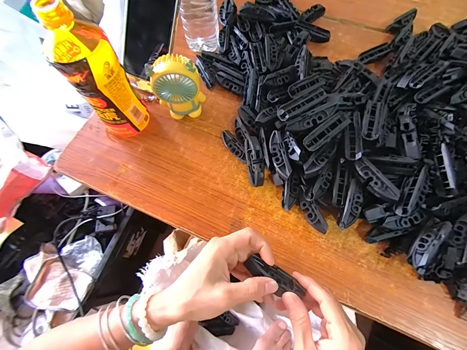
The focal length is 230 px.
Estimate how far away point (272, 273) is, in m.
0.24
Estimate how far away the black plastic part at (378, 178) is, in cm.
30.2
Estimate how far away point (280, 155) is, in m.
0.32
